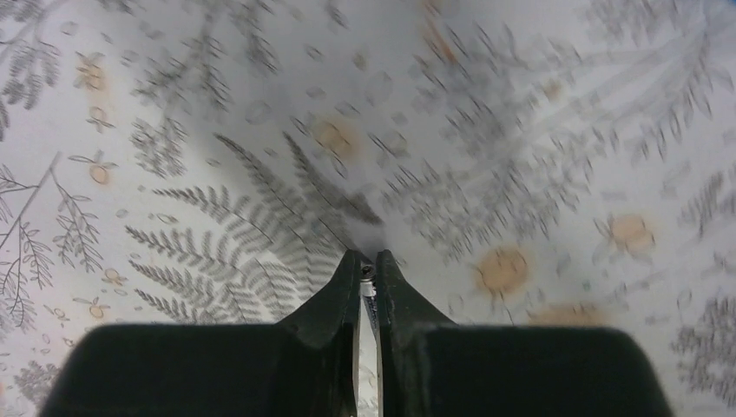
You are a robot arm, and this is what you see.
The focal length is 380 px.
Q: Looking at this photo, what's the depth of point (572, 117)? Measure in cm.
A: 11.7 cm
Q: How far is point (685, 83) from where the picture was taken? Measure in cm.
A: 10.7 cm
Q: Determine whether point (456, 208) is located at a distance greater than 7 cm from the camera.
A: yes
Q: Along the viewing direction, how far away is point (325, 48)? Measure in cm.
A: 12.1 cm
